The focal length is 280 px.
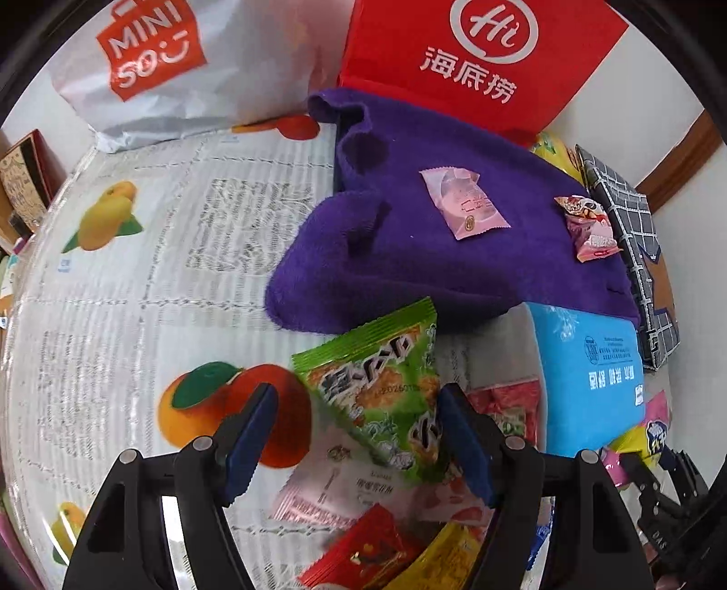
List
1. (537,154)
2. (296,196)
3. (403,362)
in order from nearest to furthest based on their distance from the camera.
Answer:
(403,362)
(296,196)
(537,154)

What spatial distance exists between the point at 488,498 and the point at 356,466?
0.062 metres

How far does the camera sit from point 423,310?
0.122 m

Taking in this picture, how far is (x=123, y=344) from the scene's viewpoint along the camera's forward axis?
0.116 meters

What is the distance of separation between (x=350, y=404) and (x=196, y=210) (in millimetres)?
158

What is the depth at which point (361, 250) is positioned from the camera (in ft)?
0.526

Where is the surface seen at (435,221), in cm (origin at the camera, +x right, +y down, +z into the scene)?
(5.7, -6.9, 19.3)

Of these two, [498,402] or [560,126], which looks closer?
[498,402]

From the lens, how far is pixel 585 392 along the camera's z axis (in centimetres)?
10.4

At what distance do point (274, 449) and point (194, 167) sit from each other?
0.678 feet

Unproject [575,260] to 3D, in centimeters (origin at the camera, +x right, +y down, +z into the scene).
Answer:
(23.2, -5.9, 22.9)

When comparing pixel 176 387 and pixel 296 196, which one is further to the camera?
pixel 296 196

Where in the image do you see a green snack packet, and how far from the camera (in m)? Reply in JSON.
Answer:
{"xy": [382, 386], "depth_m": 0.103}

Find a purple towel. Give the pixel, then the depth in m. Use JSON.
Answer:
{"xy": [432, 236], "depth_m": 0.185}

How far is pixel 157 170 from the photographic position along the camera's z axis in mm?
160

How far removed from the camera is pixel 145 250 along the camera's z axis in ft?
0.451

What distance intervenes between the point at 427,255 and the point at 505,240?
88mm

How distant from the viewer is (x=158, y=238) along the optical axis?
0.468 feet

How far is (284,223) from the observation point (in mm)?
167
